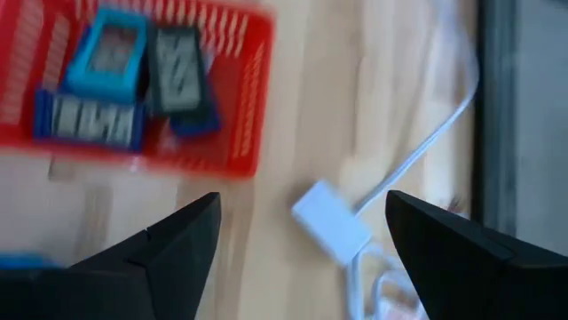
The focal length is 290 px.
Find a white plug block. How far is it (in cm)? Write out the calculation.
Pixel: (322, 212)
Edge pixels: (305, 195), (359, 251)
Size in pixels = √((359 - 305)² + (251 - 195)²) = 78 px
Physical size ≈ 6.4 cm
Depth = focal length · physical size / size in pixels = 290 · 6.4 / 78 = 23.8 cm
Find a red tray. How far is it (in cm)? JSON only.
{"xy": [42, 23], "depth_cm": 18.2}
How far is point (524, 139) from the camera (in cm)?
31.1
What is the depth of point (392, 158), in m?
0.27
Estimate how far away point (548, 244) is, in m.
0.31
